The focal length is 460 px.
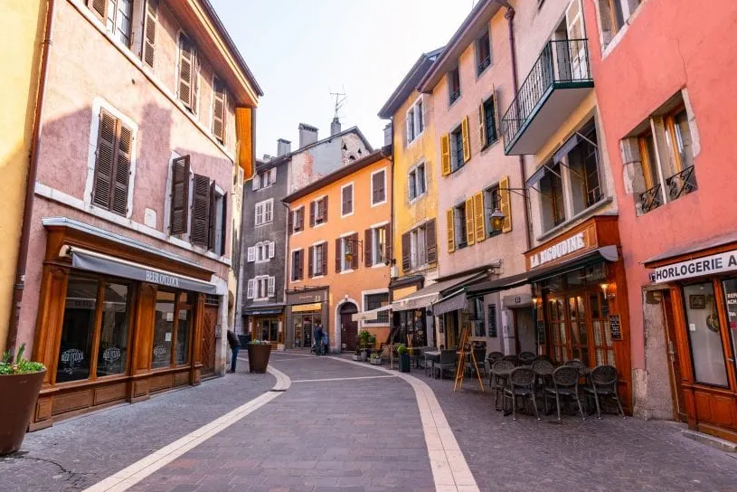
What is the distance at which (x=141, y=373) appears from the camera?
8999mm

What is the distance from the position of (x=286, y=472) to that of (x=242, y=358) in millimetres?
18539

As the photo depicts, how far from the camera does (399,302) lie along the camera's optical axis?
53.8 feet

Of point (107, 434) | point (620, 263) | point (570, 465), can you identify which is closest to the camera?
point (570, 465)

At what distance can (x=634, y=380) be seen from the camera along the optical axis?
7.73 meters

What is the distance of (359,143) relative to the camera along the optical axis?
32.4 meters

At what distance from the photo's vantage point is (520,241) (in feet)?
41.4

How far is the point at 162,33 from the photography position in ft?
34.2

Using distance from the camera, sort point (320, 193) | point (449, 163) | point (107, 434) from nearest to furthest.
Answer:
point (107, 434)
point (449, 163)
point (320, 193)

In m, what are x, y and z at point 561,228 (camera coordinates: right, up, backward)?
(4.27, 0.39, -10.45)

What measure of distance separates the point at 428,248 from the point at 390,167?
6207mm

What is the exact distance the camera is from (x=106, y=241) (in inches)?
305

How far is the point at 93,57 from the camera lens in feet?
26.3

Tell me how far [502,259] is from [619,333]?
545 centimetres

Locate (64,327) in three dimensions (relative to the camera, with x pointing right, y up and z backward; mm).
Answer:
(-4884, -1315, -7161)

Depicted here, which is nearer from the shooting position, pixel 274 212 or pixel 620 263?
pixel 620 263

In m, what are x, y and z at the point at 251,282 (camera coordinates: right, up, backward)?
(-8.15, -2.56, -31.67)

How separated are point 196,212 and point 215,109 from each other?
11.4ft

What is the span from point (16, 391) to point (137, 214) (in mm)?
4742

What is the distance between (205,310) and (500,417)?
8.45 m

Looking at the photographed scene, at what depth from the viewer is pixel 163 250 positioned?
9876mm

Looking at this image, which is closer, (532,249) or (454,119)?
(532,249)
